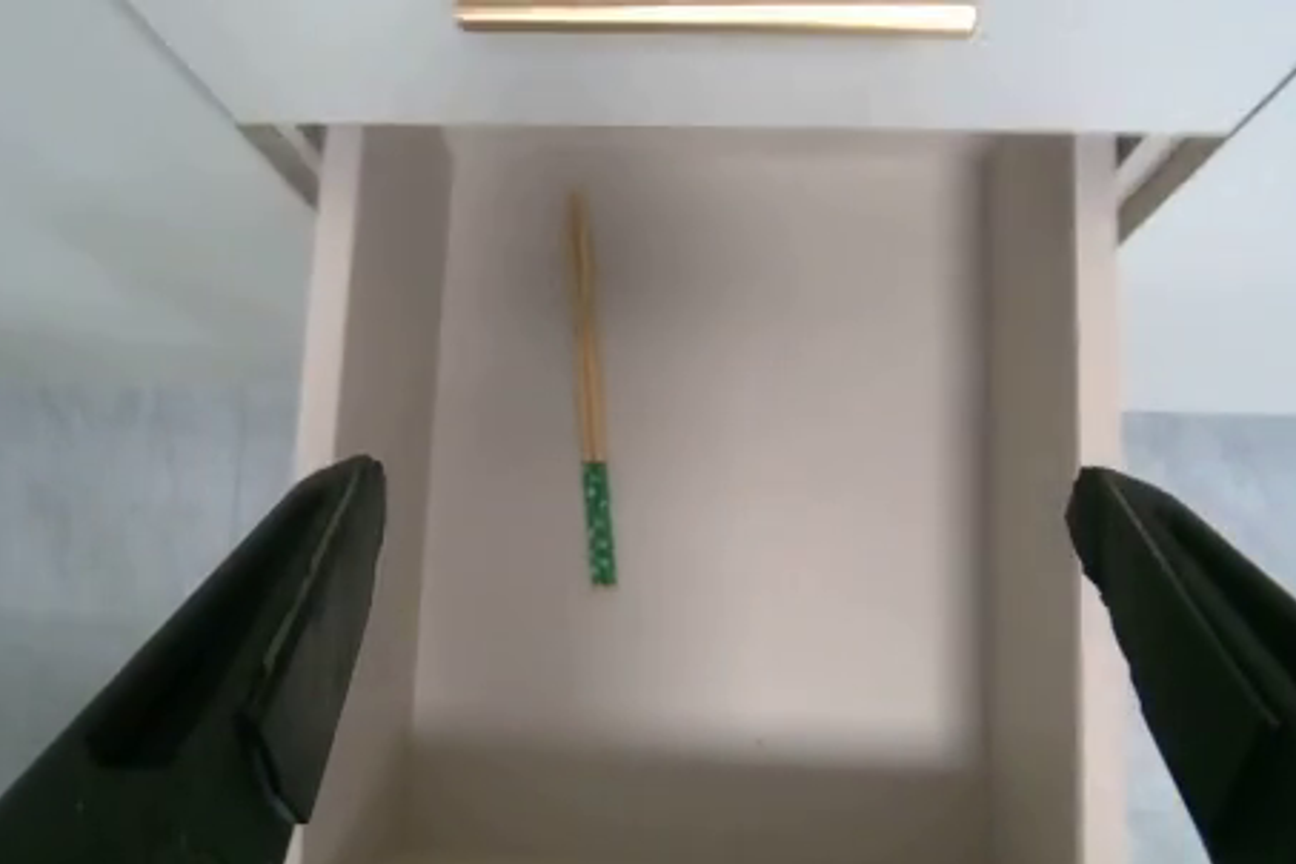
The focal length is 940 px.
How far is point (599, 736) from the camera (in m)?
0.528
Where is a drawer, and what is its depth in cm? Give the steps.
Location: (1074, 67)
Edges: (187, 67), (1294, 67)
Span in pixels = 1294 - 187 = 1107 px
Real span ≈ 37.6 cm
Depth = focal length × real span / span in pixels = 940 × 37.6 / 1107 = 31.9 cm
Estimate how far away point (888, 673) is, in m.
0.518
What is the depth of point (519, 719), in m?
0.531
